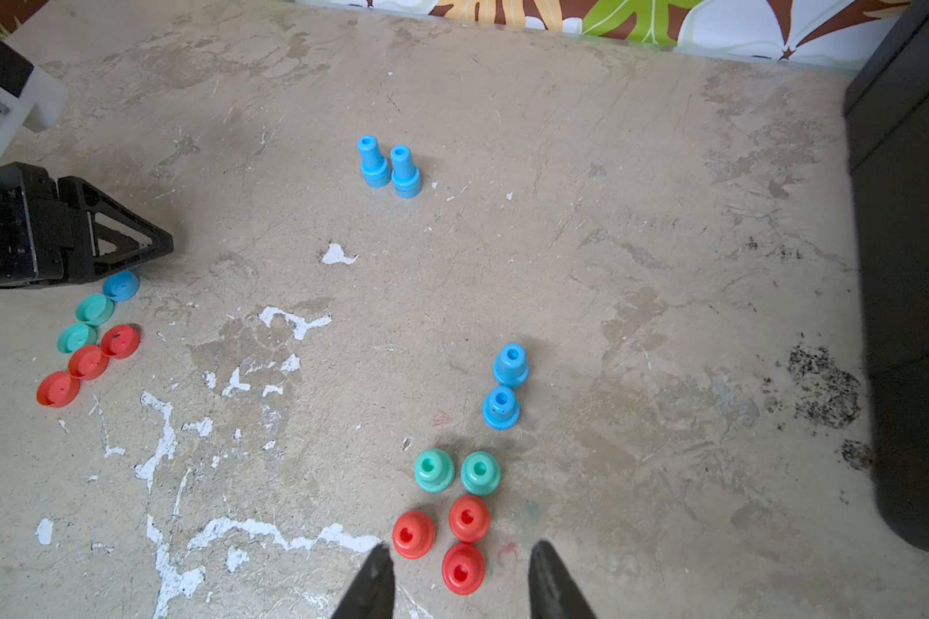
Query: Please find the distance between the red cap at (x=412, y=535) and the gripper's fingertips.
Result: 14.7 centimeters
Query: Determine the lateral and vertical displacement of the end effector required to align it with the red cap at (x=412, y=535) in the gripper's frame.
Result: 2.8 centimeters to the left, 10.9 centimeters down
